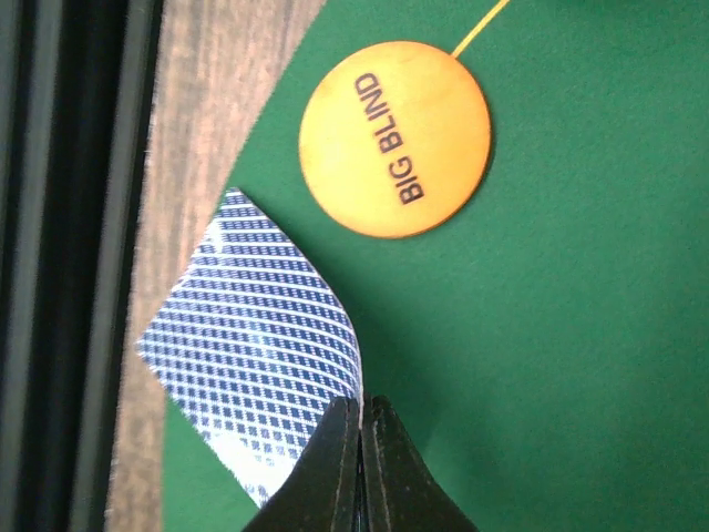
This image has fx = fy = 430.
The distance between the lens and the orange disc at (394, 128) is 10.8 cm.
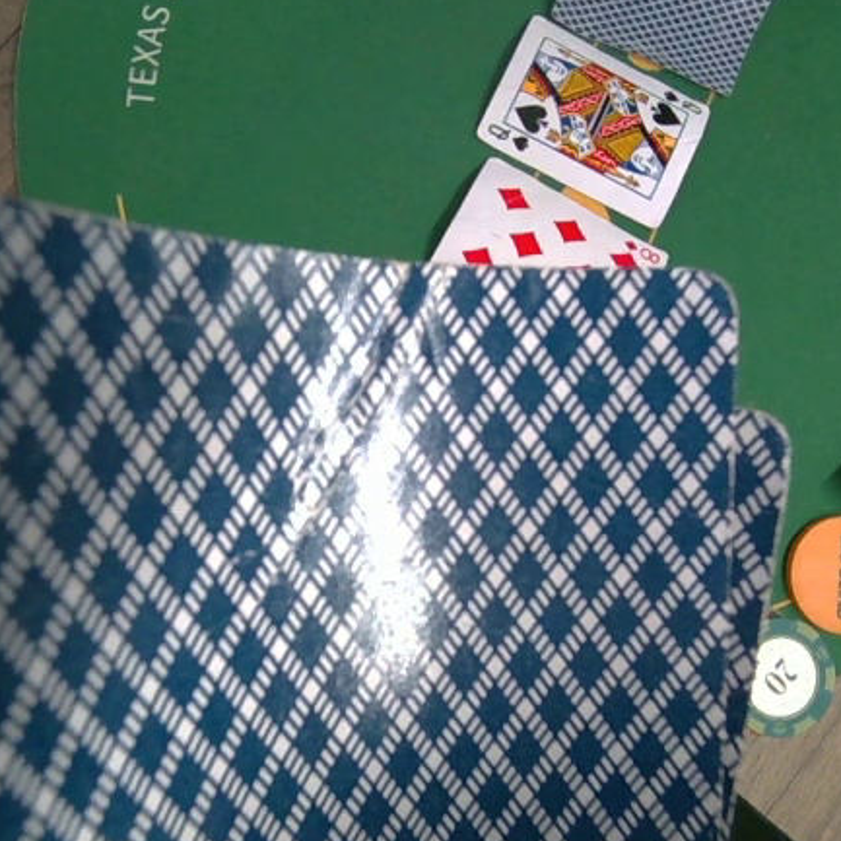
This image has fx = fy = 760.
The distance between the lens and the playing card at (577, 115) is 31.0 cm.
